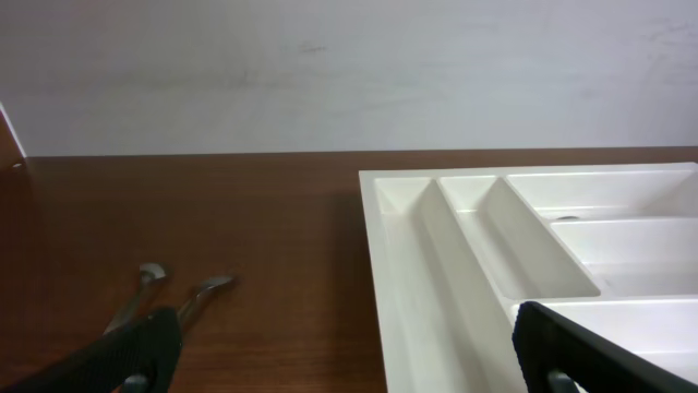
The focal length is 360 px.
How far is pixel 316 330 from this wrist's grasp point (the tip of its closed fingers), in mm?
218

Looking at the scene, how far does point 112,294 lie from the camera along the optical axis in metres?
0.33

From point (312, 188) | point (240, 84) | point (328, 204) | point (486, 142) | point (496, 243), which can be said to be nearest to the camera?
point (496, 243)

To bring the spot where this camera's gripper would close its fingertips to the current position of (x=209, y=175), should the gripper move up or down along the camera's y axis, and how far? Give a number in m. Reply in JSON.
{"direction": "up", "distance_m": 0.068}

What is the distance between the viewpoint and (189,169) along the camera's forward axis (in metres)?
0.56

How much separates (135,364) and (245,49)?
546 millimetres

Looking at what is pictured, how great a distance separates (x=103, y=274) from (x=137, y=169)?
0.850ft

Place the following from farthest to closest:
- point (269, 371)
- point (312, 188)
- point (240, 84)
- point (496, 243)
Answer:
point (240, 84), point (312, 188), point (496, 243), point (269, 371)

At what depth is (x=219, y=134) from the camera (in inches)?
23.61

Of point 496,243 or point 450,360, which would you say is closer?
point 450,360

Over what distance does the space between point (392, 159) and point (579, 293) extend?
353 mm

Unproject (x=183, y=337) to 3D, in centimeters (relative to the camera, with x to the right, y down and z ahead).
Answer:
(-13.8, 11.6, 29.2)

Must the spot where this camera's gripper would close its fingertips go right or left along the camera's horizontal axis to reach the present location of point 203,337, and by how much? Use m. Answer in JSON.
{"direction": "left", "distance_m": 0.121}

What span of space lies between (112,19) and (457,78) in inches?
20.91

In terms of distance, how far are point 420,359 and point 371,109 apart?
41.5 centimetres

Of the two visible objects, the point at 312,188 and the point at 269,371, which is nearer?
the point at 269,371

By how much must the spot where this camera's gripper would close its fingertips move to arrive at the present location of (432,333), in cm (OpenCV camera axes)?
(7.0, 8.1, 20.1)

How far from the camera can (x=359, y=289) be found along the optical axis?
1.109 feet

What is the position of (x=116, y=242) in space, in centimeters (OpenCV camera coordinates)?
(-26.7, 5.2, 40.1)

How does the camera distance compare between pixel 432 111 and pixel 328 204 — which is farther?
pixel 432 111

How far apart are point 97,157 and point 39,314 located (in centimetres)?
37.6

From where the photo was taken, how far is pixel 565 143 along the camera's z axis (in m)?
0.62

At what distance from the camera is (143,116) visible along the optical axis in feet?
1.91

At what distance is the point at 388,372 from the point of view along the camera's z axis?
0.691 ft

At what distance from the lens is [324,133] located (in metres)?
0.60

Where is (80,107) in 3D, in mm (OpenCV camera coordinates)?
(-441, -147, 572)

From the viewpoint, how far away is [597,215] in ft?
1.47
